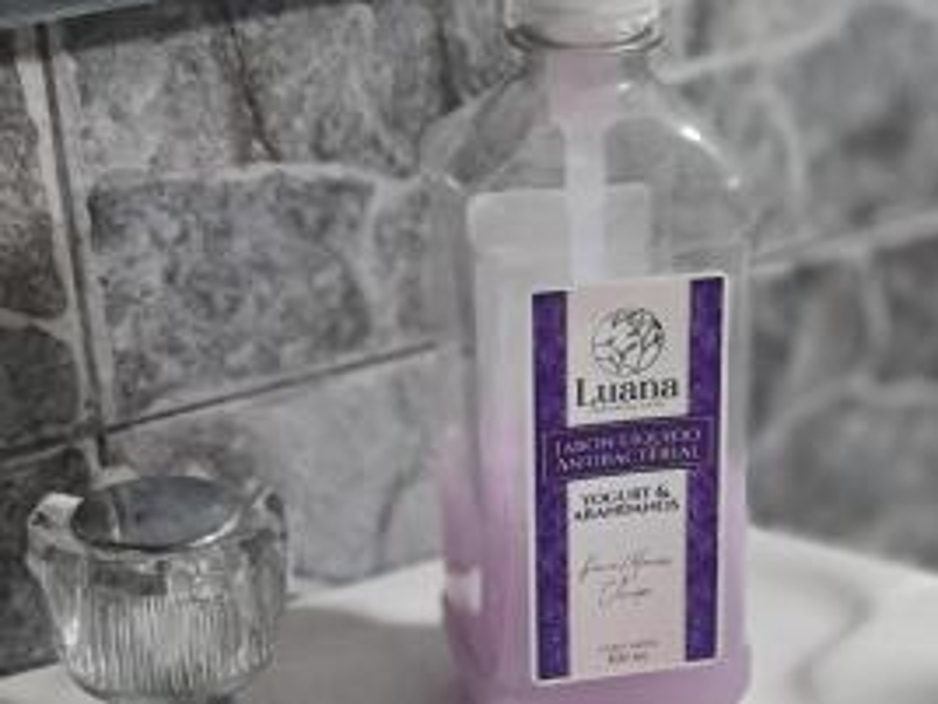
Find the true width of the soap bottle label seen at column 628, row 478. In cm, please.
4.1 centimetres
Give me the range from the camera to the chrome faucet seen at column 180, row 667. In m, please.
0.838 metres
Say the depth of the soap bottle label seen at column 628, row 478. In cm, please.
86.5 centimetres
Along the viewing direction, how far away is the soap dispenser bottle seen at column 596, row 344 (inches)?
33.3 inches
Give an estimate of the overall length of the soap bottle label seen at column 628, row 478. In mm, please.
86 millimetres
